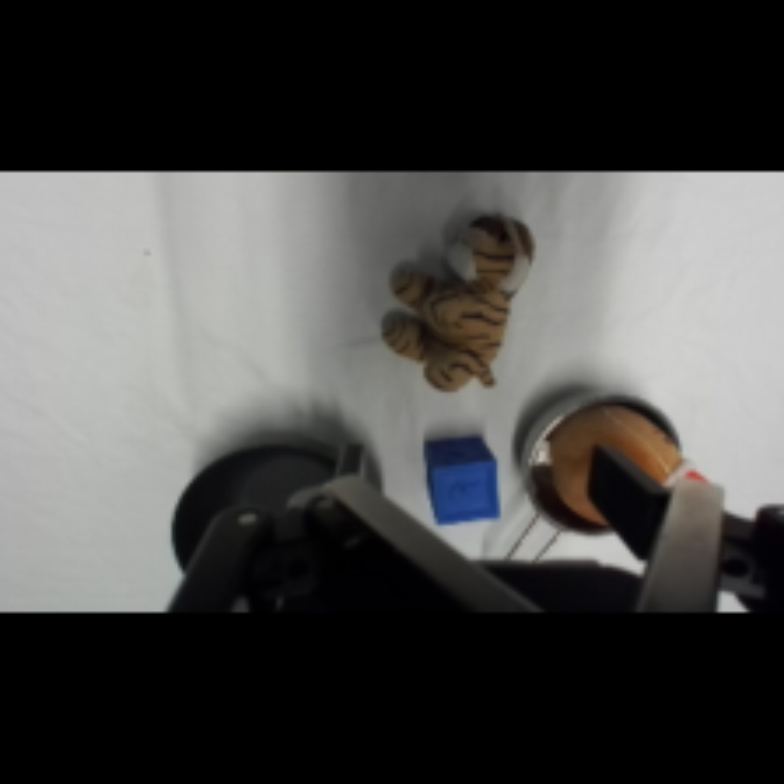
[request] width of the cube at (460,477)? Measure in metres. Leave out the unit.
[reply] 0.060
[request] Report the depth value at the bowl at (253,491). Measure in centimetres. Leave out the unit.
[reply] 40.4
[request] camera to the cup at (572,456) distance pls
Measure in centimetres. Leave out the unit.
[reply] 35.7
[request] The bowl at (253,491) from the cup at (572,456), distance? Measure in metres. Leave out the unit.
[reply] 0.291
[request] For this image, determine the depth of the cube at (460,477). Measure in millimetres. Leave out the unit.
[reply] 359
